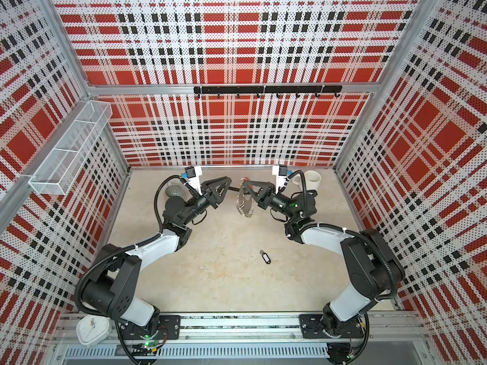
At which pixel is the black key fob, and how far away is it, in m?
(264, 255), 0.908 m
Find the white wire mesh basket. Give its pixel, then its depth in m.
(75, 143), 0.803 m
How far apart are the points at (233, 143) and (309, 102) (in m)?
0.410
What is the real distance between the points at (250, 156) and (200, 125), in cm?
34.3
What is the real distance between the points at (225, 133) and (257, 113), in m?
0.189
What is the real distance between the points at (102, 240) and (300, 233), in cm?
86.4
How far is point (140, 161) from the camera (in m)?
1.268
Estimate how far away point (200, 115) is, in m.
1.050
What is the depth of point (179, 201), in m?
0.626
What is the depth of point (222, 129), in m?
1.122
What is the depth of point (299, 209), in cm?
64.9
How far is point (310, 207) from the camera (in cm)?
64.6
